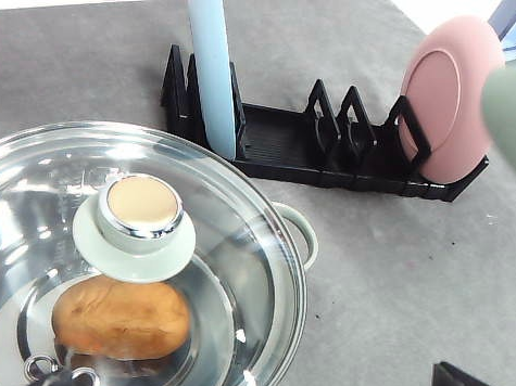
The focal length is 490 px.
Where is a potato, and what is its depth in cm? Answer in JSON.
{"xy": [113, 319], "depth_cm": 33.6}
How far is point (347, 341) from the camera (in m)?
0.508
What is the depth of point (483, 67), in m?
0.526
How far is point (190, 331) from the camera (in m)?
0.418
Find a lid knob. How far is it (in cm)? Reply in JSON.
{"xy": [133, 232], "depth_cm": 26.8}
